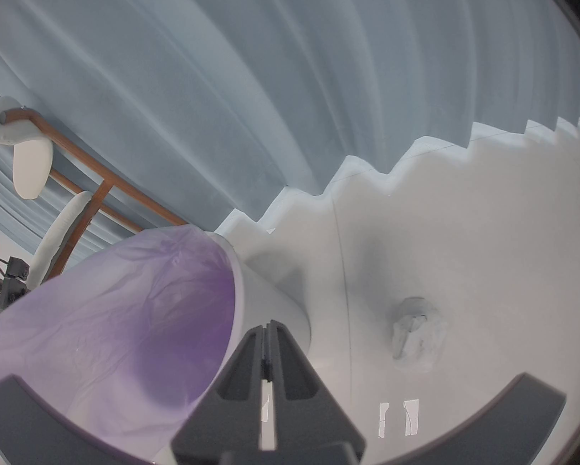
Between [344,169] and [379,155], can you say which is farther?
[344,169]

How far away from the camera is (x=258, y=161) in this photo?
430mm

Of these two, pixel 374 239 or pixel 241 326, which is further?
pixel 374 239

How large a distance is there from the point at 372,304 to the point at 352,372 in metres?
0.12

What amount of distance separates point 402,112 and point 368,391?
1.531 ft

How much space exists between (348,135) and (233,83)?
0.27 m

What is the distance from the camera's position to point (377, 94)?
247 mm

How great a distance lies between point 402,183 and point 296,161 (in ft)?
0.78

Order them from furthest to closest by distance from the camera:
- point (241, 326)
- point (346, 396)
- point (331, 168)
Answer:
point (331, 168) → point (346, 396) → point (241, 326)

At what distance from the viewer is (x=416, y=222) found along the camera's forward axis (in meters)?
0.32

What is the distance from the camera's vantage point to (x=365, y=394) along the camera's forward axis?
22.0 cm

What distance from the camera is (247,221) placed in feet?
1.90

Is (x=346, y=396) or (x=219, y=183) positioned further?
(x=219, y=183)

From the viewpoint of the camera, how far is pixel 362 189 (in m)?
0.42

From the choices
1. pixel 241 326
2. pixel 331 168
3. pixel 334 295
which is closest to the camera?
pixel 241 326

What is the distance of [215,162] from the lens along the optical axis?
36.6 cm

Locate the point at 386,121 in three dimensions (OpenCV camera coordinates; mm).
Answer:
(179, -199, 289)

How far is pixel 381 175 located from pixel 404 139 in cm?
10.1

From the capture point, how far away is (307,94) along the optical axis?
0.29m

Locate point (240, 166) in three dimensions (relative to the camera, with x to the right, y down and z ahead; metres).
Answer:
(-0.113, -0.155, 0.408)

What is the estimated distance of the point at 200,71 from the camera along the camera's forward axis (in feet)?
0.84

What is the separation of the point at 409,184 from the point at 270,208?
1.156 ft

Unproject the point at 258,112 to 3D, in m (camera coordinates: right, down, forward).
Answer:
(-0.052, -0.218, 0.299)
